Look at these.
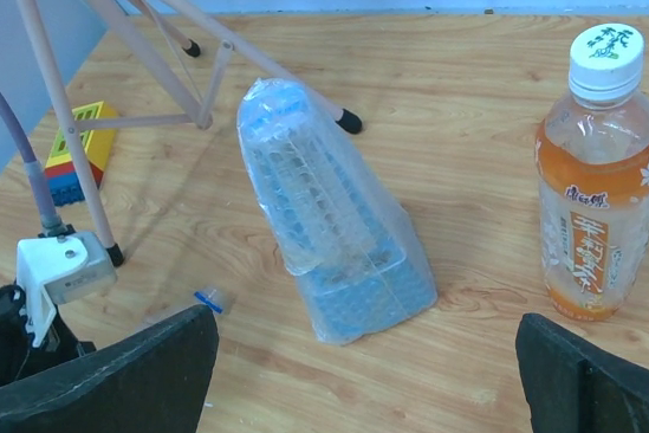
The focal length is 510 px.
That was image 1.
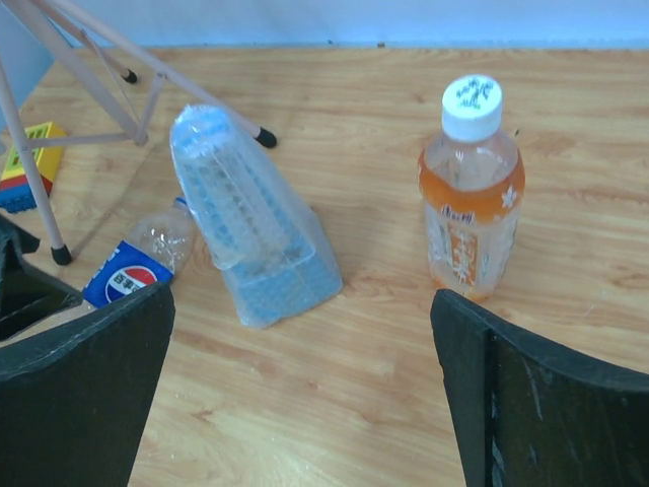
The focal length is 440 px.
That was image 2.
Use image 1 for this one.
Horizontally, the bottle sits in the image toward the right.
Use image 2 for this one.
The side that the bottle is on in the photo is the right.
